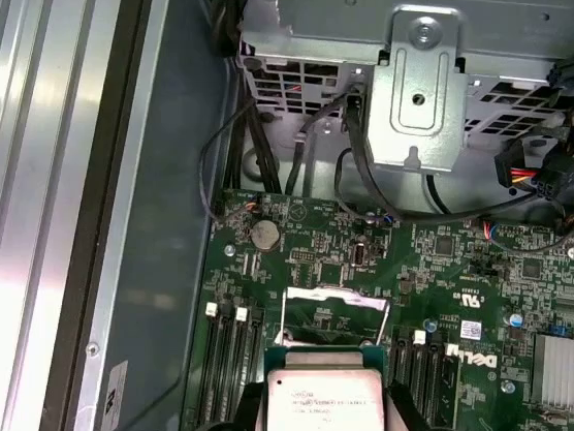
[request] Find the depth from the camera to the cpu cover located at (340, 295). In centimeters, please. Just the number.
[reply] 28.3
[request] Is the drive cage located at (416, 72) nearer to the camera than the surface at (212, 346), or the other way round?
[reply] drive cage located at (416, 72)
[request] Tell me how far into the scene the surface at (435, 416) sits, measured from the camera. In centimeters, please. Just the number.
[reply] 27.3
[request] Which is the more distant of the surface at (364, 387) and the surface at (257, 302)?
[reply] surface at (257, 302)
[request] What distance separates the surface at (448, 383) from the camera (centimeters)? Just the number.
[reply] 27.5
